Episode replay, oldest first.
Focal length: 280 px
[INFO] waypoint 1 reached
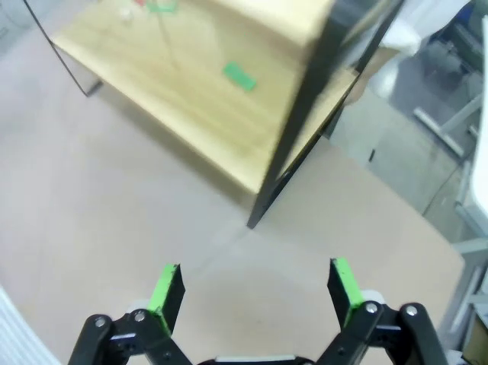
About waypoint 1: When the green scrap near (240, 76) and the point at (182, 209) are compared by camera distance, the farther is the point at (182, 209).
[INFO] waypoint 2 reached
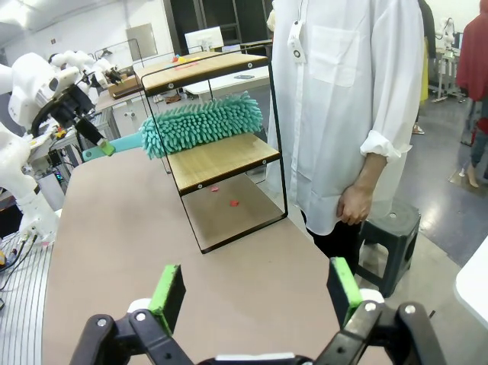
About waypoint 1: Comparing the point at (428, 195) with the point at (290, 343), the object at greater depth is the point at (428, 195).
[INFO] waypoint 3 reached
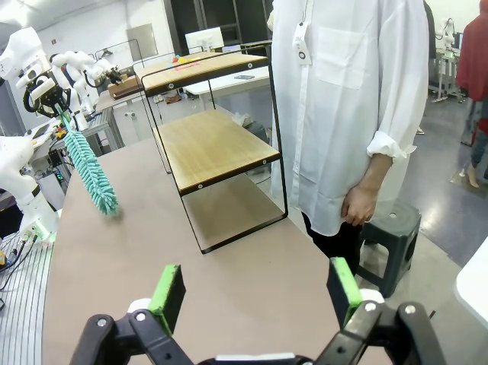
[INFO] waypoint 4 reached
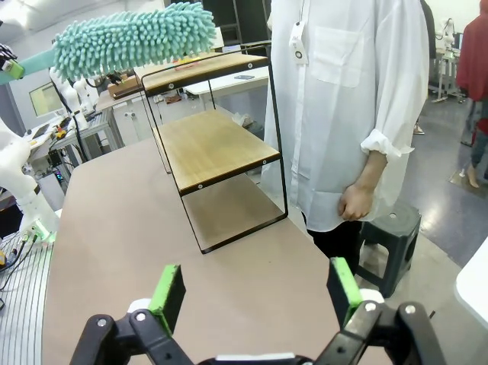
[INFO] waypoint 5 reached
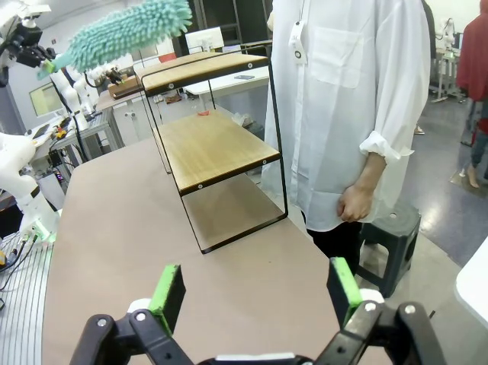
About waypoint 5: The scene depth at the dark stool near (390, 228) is 40.8 in.
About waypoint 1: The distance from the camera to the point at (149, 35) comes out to 12.1 in.
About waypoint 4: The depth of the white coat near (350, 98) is 22.4 in.
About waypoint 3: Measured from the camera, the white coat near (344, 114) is 23.5 in away.
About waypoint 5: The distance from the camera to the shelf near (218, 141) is 24.1 in.
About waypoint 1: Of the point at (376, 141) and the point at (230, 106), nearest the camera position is the point at (230, 106).
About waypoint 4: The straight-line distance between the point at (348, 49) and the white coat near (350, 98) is 4.4 in.
